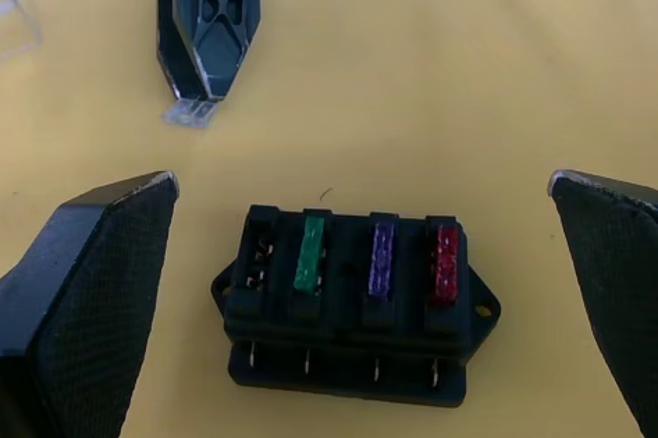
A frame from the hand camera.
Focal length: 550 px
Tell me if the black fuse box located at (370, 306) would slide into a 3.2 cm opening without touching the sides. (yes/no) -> No.
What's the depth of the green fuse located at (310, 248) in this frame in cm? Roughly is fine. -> About 14 cm.
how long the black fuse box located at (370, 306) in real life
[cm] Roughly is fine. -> About 8 cm.
